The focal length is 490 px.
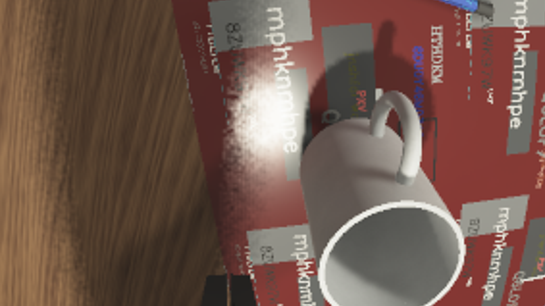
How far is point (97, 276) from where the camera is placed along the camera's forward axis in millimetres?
378

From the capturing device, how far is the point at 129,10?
0.955 ft

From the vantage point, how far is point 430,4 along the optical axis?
0.976 ft

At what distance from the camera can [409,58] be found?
0.312 metres

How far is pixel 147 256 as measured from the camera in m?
0.371

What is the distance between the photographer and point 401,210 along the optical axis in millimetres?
334

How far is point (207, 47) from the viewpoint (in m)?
0.304

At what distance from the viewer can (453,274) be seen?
9.81 inches

